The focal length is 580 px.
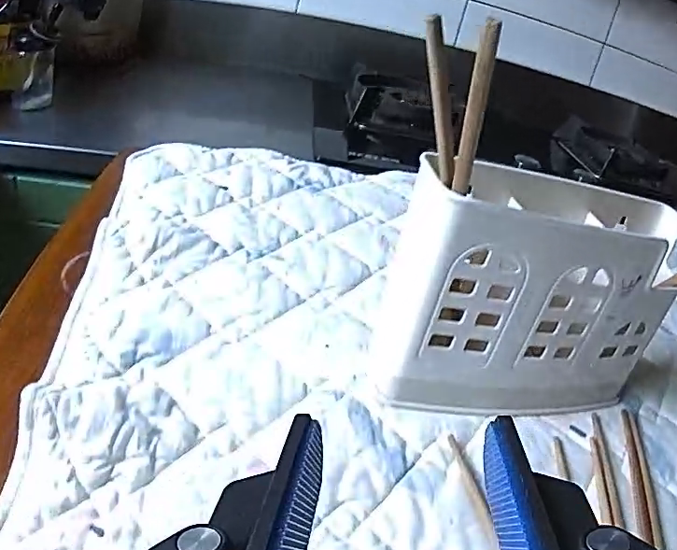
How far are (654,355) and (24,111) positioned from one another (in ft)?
2.677

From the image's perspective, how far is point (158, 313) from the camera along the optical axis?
383mm

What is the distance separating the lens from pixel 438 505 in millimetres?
288

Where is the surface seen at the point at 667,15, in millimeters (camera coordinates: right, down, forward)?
(727, -600, 1055)

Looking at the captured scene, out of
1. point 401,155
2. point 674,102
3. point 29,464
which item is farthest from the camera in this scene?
point 674,102

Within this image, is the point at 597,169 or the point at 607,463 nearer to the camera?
the point at 607,463

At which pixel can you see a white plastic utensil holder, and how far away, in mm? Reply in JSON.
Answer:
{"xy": [528, 309], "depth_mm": 316}

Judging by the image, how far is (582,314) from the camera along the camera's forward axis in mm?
323

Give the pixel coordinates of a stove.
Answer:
(490, 122)

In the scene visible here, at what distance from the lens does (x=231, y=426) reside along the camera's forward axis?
12.39 inches

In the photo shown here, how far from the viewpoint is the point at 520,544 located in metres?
0.082

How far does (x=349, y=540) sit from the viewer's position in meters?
0.263

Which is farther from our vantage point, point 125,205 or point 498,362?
point 125,205

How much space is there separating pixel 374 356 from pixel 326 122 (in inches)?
21.97

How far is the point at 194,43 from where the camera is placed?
1.041 m

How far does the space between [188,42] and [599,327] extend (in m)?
0.975

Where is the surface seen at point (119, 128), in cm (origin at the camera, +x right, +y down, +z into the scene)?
(-28.9, -19.1, 70.2)

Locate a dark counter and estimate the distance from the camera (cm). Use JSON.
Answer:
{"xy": [98, 104], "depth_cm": 75.9}

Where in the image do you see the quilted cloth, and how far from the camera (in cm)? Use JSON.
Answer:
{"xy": [210, 337], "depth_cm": 37.4}

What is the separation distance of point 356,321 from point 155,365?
14.9 cm

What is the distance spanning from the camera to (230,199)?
0.539m
